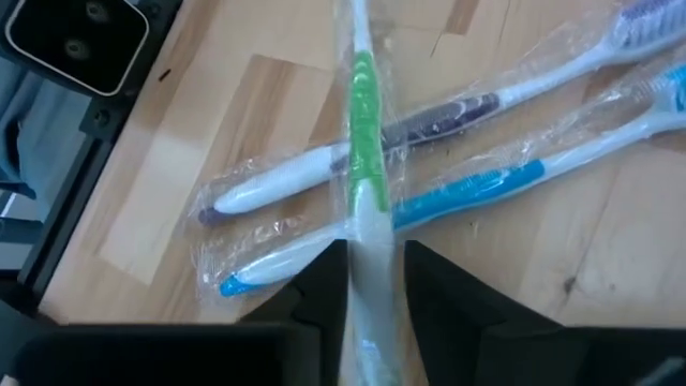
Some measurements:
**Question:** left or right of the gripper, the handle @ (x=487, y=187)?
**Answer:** Right, I think.

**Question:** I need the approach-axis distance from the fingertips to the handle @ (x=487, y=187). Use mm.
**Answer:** 7 mm forward.

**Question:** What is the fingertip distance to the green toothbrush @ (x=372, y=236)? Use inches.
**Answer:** Distance is 0.3 in.

